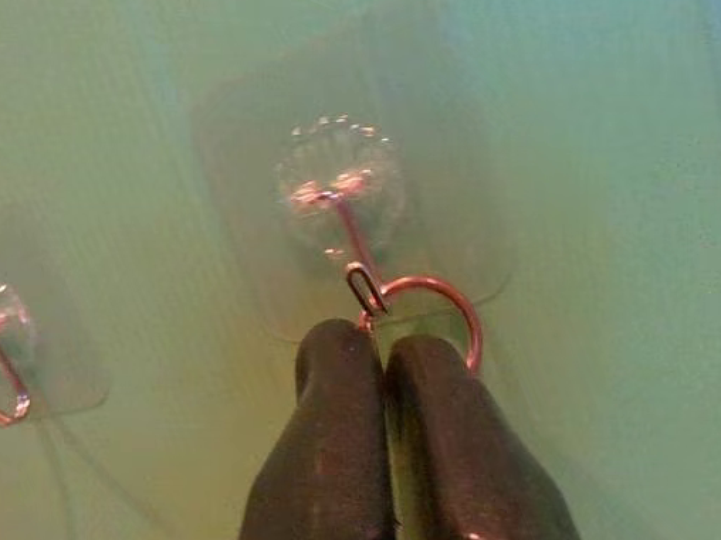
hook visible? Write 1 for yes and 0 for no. 1
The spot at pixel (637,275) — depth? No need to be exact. 4 inches
